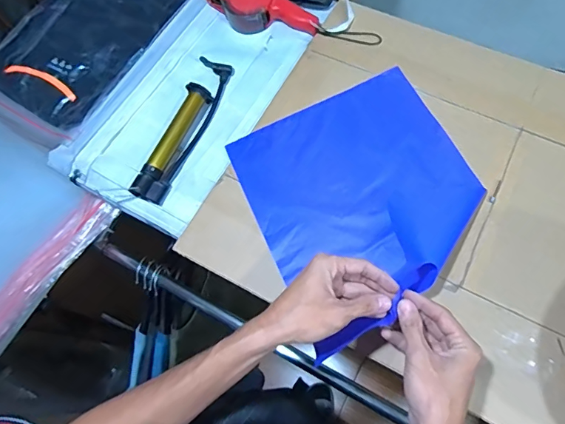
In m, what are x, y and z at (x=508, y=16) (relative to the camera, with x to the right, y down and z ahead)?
(0.889, -0.768, 1.594)

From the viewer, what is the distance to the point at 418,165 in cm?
59.9

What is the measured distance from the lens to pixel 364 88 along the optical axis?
2.186ft

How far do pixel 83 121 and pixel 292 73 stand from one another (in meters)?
0.342

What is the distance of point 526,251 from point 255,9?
55.9 centimetres

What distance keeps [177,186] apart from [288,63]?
0.898 ft

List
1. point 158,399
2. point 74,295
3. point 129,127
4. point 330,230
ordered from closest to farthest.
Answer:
point 158,399
point 330,230
point 129,127
point 74,295

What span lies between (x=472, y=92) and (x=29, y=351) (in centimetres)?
103.6

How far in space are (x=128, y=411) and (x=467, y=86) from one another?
602mm

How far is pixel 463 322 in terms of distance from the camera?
52.8 centimetres

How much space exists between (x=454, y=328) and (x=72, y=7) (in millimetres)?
856

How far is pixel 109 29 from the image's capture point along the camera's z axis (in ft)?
2.697

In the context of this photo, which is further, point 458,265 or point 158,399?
point 458,265

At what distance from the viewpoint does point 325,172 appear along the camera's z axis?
629 mm

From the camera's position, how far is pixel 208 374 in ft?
1.453

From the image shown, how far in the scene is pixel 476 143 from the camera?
0.600 m

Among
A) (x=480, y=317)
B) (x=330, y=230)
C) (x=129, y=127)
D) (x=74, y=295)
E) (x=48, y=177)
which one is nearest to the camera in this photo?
(x=480, y=317)

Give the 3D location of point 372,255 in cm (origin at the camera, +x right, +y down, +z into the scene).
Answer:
(11.9, 5.7, 56.7)

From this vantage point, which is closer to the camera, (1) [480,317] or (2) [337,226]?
(1) [480,317]

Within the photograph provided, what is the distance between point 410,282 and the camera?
52.9 centimetres

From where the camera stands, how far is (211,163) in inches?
26.26

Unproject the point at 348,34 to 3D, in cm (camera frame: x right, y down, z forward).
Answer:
(11.3, -29.9, 71.1)
